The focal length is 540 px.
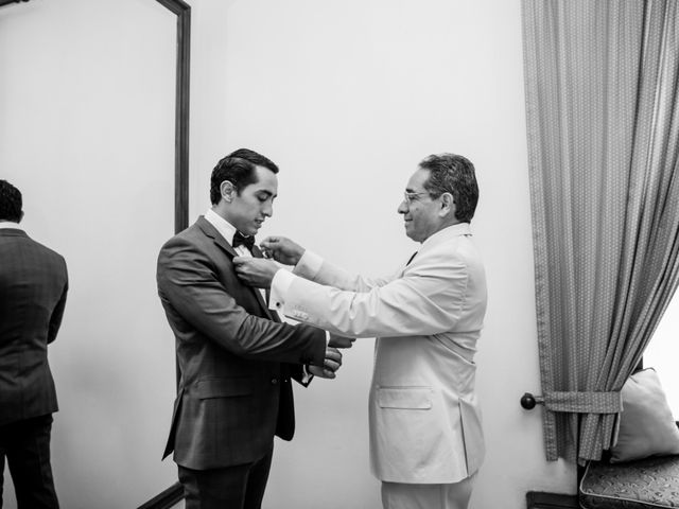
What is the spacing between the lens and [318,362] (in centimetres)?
168

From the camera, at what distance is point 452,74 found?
2598 mm

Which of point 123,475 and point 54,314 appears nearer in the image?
point 54,314

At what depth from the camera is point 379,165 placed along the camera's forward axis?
2689 millimetres

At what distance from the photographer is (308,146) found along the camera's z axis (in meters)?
2.80

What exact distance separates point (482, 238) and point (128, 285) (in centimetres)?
161

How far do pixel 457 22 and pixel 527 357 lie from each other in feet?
5.33

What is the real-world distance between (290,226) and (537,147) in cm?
126

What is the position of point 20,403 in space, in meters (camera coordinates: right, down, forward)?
(-0.98, 0.46, 1.65)

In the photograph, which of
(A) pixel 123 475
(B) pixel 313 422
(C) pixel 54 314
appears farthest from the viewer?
(B) pixel 313 422

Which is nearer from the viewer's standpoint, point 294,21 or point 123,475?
point 123,475

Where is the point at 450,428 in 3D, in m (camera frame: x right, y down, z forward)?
(0.35, 0.55, 1.71)

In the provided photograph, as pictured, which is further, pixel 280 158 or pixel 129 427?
pixel 280 158

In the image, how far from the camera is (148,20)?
2.58 metres

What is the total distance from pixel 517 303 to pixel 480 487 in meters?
0.87

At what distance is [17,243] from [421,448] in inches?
54.9

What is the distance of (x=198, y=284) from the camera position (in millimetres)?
1577

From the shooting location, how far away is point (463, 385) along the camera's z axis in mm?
1799

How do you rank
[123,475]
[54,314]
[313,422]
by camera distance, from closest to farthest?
1. [54,314]
2. [123,475]
3. [313,422]

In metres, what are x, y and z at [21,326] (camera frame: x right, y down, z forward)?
(-0.96, 0.22, 1.63)

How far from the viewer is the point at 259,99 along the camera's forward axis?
2.89 m

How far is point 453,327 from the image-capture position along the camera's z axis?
5.84 feet

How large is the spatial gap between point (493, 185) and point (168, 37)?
178 centimetres
